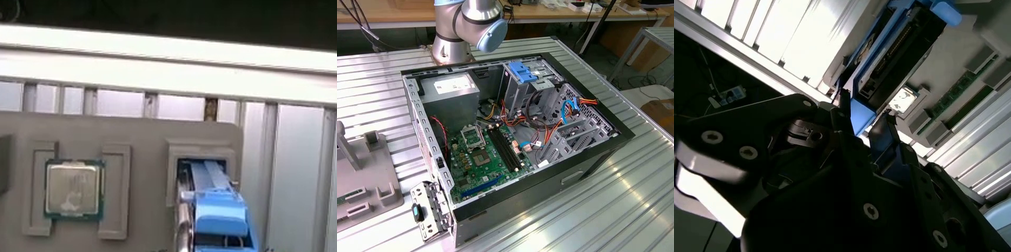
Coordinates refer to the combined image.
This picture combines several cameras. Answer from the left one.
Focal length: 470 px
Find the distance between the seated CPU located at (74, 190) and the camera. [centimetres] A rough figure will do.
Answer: 29 cm from the camera.
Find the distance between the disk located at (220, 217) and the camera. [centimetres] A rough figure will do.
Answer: 15 cm from the camera.
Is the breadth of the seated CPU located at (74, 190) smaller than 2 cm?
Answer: No
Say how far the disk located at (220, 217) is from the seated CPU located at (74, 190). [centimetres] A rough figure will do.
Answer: About 16 cm, straight-line.
